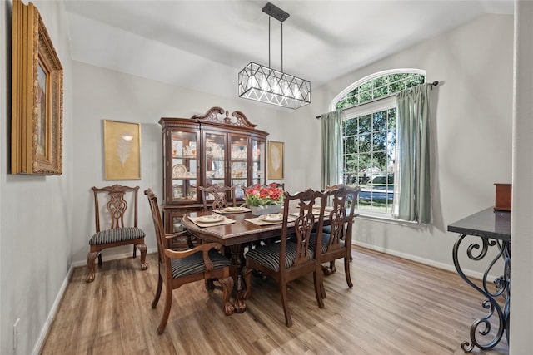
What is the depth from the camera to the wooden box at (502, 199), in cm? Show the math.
Opposite edges: (503, 183), (502, 211)
Actual span across the line of sight ≈ 24.7 cm
Apparent span = √((503 − 502)² + (211 − 183)²) = 28 px
Focal length ≈ 230 px
Distance = focal length × actual span / apparent span = 230 × 24.7 / 28 = 202.9 cm
